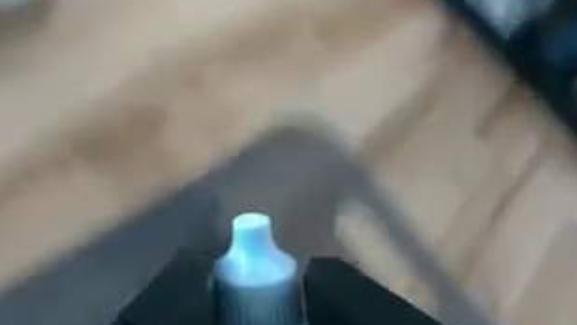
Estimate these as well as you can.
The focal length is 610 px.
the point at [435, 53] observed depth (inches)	18.2
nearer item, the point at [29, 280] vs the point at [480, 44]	point at [29, 280]
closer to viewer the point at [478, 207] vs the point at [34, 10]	point at [34, 10]
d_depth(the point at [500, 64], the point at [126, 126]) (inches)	8.3
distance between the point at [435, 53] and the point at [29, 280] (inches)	13.2
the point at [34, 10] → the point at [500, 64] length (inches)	14.1
